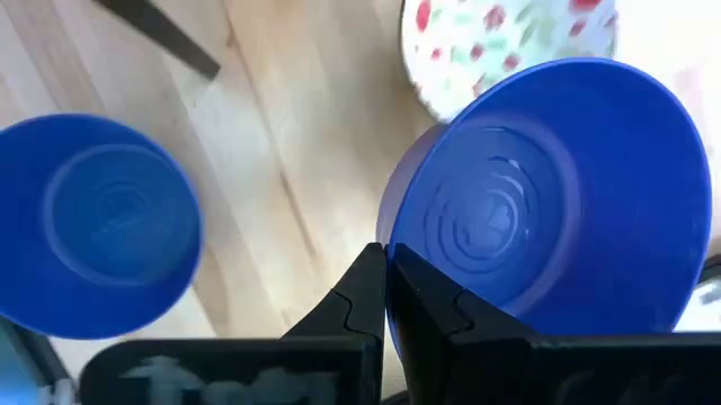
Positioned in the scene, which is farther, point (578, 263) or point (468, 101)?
point (468, 101)

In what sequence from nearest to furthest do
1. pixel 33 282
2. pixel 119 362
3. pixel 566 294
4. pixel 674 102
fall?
pixel 119 362
pixel 674 102
pixel 566 294
pixel 33 282

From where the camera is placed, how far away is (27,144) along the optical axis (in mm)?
188

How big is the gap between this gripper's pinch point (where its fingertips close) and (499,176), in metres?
0.06

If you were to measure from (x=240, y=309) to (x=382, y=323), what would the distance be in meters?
0.21

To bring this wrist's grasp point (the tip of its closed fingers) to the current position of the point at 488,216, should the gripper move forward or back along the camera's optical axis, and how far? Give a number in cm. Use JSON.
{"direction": "forward", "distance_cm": 3.2}

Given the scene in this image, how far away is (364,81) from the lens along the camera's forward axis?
0.24 m

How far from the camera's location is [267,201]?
24.0 centimetres

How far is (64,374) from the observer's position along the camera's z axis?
241 mm

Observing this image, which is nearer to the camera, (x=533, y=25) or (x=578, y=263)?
(x=578, y=263)

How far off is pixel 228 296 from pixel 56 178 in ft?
0.41

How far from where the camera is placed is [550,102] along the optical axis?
0.12 m

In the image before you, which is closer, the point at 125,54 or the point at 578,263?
the point at 578,263

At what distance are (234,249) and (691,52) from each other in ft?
1.15

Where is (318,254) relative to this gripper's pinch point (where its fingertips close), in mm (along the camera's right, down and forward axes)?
(-39, 16, 141)

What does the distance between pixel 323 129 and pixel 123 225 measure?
0.14m

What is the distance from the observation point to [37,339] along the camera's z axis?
235 millimetres

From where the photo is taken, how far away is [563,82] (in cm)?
11.5

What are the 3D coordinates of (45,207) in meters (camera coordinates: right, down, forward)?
(-0.191, 0.002, 0.220)

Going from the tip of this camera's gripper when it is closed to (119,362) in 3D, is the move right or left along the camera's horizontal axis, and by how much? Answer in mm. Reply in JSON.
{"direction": "left", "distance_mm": 32}

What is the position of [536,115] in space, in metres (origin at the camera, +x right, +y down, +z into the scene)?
(0.063, -0.031, 0.129)

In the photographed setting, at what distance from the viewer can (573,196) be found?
146mm

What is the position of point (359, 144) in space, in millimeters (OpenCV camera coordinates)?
(0, -39, 242)

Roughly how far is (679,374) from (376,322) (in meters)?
0.04

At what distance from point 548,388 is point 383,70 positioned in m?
0.23

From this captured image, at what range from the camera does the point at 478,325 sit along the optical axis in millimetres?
62

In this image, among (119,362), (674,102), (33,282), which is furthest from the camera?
(33,282)
